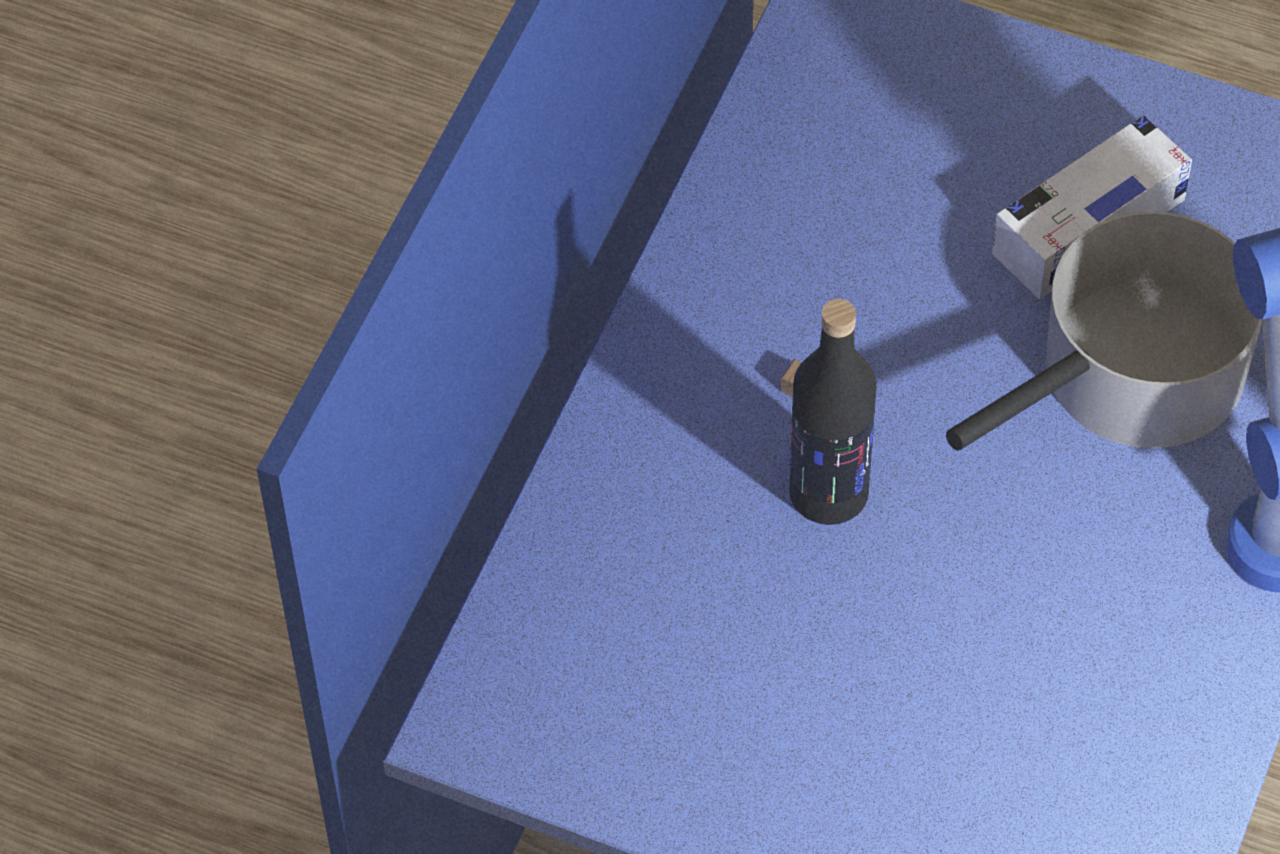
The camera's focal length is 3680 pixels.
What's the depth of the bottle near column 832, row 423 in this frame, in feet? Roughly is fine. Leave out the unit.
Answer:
11
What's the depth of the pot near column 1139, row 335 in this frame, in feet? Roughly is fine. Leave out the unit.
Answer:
12
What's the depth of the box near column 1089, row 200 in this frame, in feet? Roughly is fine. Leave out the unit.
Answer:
12
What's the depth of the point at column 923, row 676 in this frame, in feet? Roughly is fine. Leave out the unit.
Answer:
11
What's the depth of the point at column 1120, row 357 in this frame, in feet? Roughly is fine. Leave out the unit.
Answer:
12
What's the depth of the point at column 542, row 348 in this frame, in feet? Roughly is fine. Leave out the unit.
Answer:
12
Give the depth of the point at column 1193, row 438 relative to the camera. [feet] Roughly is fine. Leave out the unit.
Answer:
12
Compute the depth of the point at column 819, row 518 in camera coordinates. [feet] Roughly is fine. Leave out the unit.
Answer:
11
